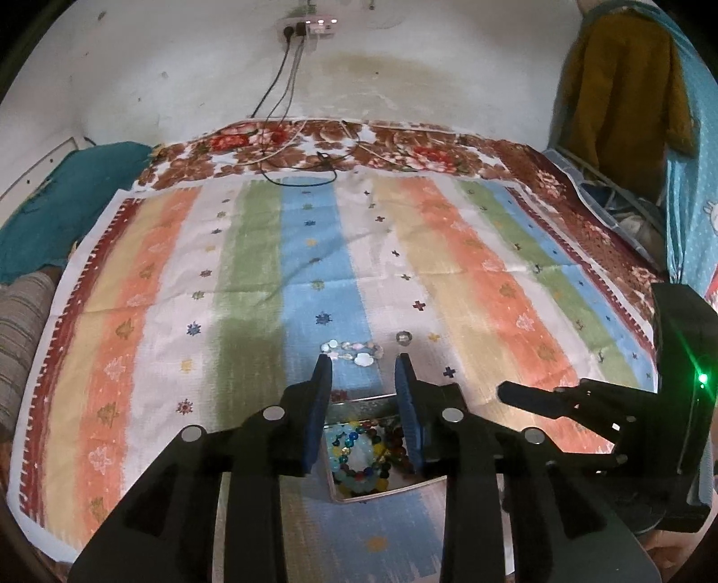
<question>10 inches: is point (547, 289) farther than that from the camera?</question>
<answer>yep</answer>
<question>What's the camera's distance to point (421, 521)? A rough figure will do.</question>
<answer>8 inches</answer>
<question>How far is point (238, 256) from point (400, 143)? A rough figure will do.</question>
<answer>27 inches</answer>
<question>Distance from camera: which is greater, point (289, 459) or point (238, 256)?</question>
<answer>point (238, 256)</answer>
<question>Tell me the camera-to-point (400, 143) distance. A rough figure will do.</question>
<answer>32 inches</answer>
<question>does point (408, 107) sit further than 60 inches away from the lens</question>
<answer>nope</answer>
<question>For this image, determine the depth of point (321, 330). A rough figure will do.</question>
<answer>14 inches</answer>
